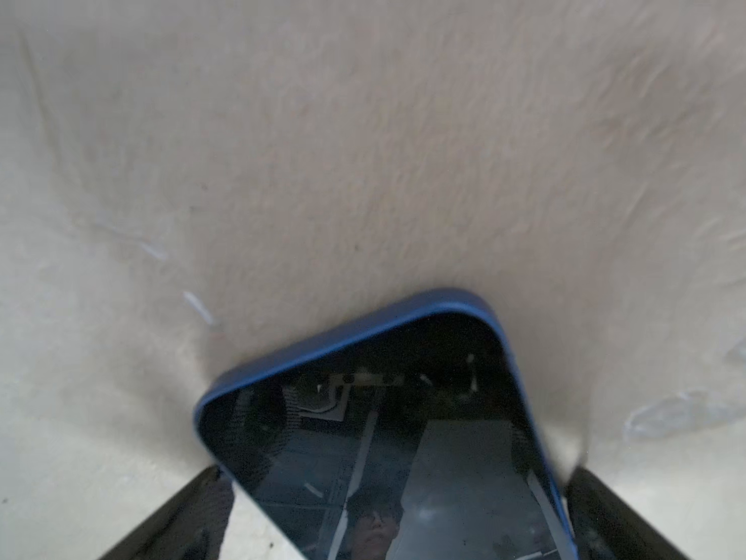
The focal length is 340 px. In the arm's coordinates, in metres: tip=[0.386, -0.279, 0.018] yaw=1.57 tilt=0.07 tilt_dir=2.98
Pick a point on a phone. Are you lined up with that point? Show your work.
Phone: at (407, 447)
Going straight down, the gripper lands at: (404, 486)
Error right in the image ≈ 0.000 m
Error up in the image ≈ 0.020 m
Image right, in the arm's axes = (cos(yaw), sin(yaw)) = (cos(1.57), sin(1.57)) = (0.001, 1.000)
Image up, in the arm's axes = (-sin(yaw), cos(yaw)) = (-1.000, 0.001)
Move = error right × image right + error up × image up = 0.000 × (0.001, 1.000) + 0.020 × (-1.000, 0.001) = (-0.020, 0.000) m
Goal = tip + move = (0.386, -0.279) + (-0.020, 0.000) = (0.366, -0.279) m
Distance to move = √((-0.020)² + 0.000²) = 0.02000 m
Lined up (within 0.02 m)? 0.02000 ≥ 0.02, so no
